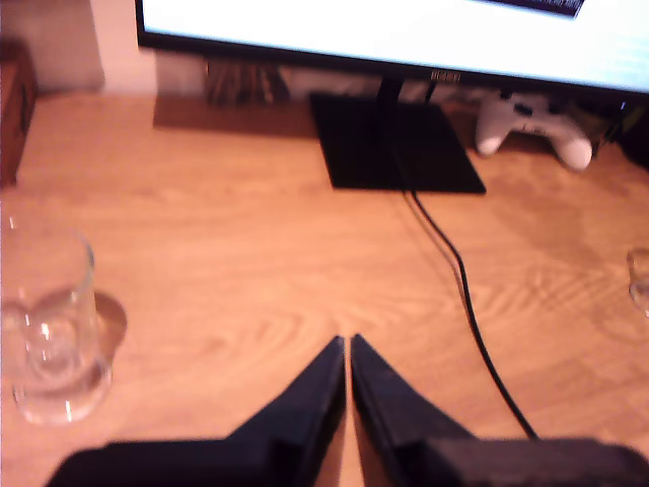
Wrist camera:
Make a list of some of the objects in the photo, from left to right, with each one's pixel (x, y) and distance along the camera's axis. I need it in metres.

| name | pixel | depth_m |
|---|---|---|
| brown wooden box | [18, 84] | 0.416 |
| white game controller | [500, 115] | 0.587 |
| black computer monitor | [582, 49] | 0.457 |

